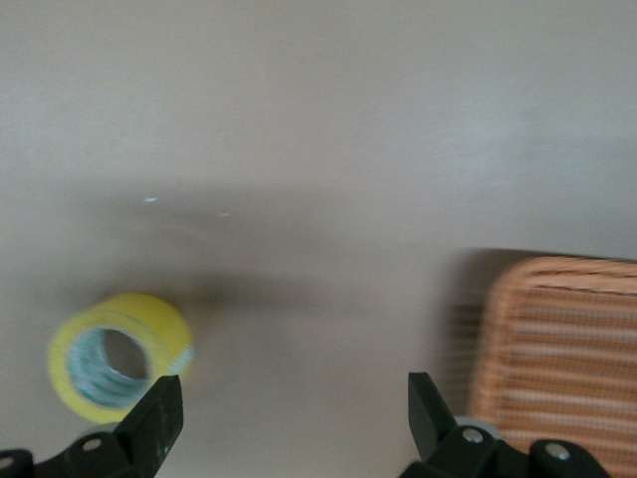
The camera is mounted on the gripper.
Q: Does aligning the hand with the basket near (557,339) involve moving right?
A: Yes
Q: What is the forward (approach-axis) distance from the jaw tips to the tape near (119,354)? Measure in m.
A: Along the tool axis, the tape near (119,354) sits beyond the tool tip by 0.175 m.
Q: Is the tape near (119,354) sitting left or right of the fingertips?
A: The side of the gripper that the tape near (119,354) is on is the left.
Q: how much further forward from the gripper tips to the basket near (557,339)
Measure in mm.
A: The fingertips would come level with the basket near (557,339) after a forward move of 158 mm.
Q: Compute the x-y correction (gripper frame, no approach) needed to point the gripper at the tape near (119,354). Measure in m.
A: To center the tape near (119,354) on the tool axis, the gripper moves 0.168 m left and 0.062 m down.
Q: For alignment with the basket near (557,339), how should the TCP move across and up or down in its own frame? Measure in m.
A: To center the basket near (557,339) on the tool axis, the gripper moves 0.216 m right and 0.044 m down.
